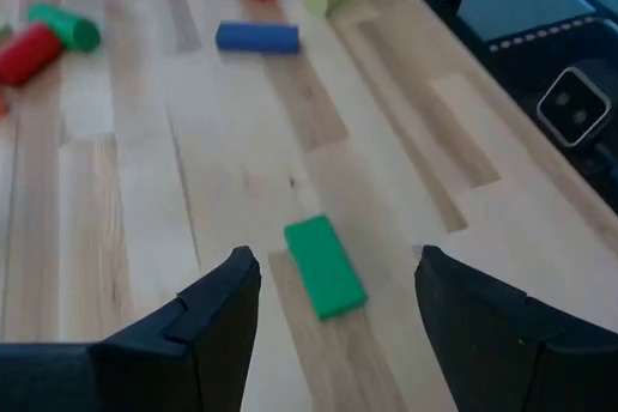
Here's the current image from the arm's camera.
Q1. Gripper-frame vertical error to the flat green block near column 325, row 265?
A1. Down: 6.0 cm

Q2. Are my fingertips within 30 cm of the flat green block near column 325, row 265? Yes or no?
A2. Yes

